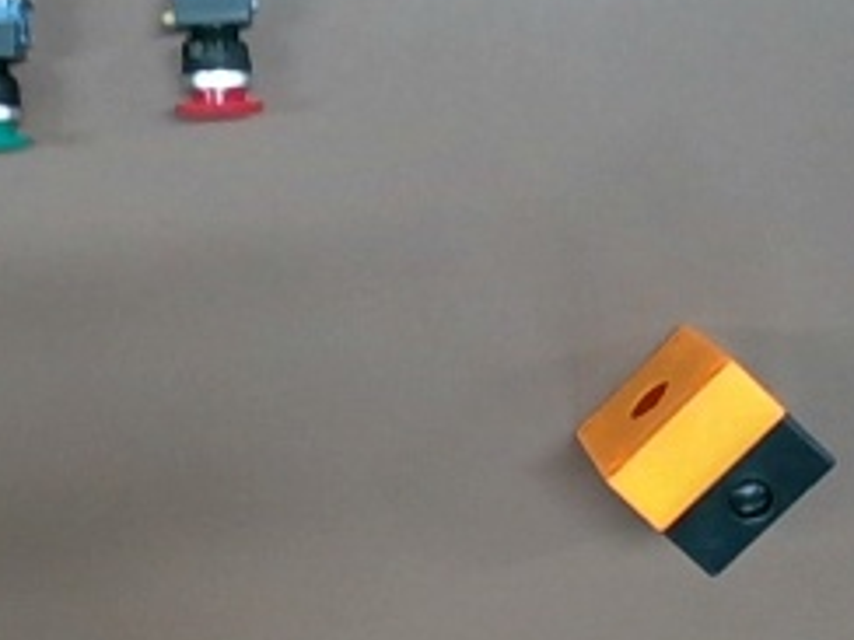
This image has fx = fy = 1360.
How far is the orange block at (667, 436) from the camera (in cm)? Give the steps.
Actual span ≈ 7.2 cm
Endpoints: (616, 489), (739, 365)
Span in the image = sqrt((739 - 616)^2 + (489 - 365)^2) = 175 px
Depth = focal length * actual span / span in the image = 1360 * 7.2 / 175 = 56.0 cm
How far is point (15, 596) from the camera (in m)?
0.668
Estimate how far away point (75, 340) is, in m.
0.633
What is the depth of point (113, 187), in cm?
61.4
